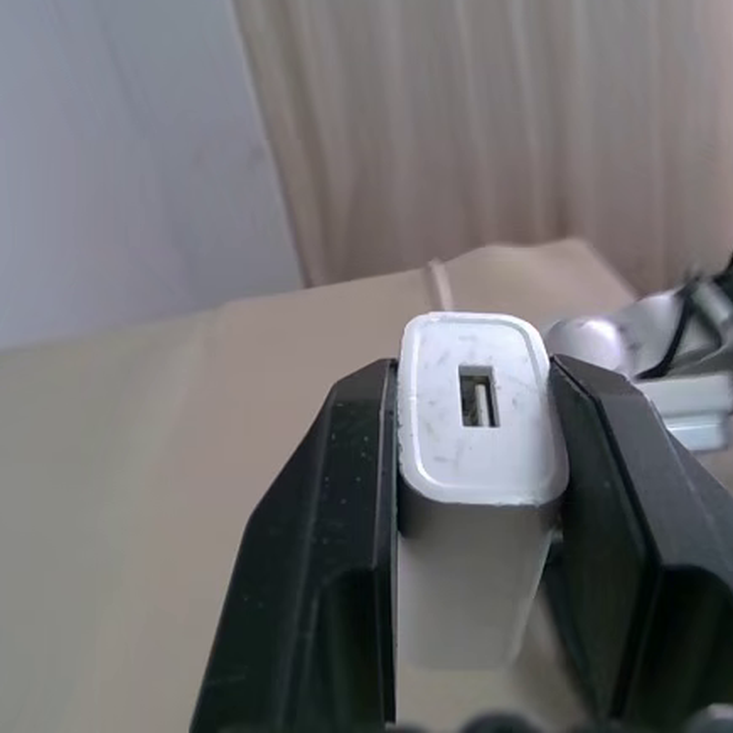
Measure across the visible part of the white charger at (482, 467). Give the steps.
Physical span: about 5.5 cm
Endpoints: (482, 314), (482, 666)
Span in pixels = 666 - 314 = 352 px
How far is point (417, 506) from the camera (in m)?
0.080
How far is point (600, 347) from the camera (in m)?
0.344
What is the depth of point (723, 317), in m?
0.345
